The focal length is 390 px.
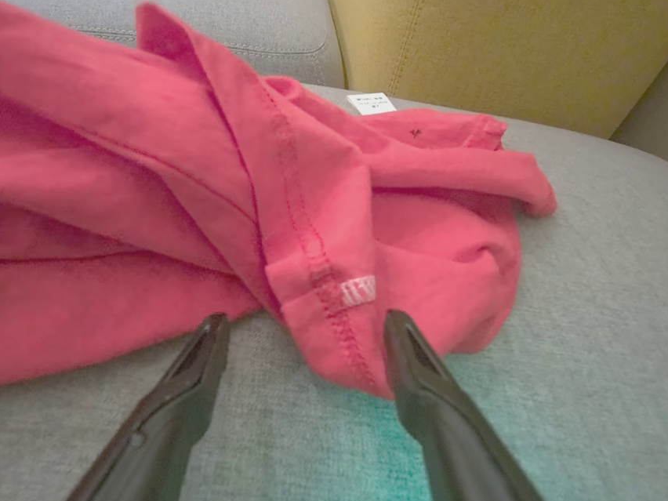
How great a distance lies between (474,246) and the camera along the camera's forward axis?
5.53 inches

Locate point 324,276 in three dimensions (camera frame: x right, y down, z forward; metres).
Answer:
(-0.003, 0.007, 0.102)

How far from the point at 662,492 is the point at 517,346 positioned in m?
0.058

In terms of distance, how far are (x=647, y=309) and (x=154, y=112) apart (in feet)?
0.664

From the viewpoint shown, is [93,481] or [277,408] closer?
[93,481]

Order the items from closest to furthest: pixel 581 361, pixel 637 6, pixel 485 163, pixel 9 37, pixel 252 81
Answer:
pixel 9 37 → pixel 252 81 → pixel 581 361 → pixel 485 163 → pixel 637 6

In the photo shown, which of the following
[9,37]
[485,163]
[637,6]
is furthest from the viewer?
[637,6]

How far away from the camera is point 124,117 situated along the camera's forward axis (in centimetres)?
9.2

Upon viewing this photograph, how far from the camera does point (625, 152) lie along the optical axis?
33.6 cm

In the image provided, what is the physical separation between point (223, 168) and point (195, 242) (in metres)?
0.022

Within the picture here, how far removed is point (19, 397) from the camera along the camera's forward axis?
3.59 inches

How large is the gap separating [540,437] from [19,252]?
0.156 meters

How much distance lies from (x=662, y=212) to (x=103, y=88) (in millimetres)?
296

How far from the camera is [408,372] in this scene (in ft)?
0.278

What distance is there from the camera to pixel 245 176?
0.347ft

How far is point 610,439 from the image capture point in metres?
0.122

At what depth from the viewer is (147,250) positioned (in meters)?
0.110

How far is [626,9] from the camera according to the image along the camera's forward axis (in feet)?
1.262

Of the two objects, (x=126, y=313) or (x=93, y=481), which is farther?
(x=126, y=313)

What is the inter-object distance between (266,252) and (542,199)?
0.138 meters

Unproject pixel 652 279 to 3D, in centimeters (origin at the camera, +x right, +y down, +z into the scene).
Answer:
(14.8, 1.4, 18.8)

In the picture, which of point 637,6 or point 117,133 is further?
point 637,6

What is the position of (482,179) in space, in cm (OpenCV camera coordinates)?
(5.9, -2.8, 16.4)
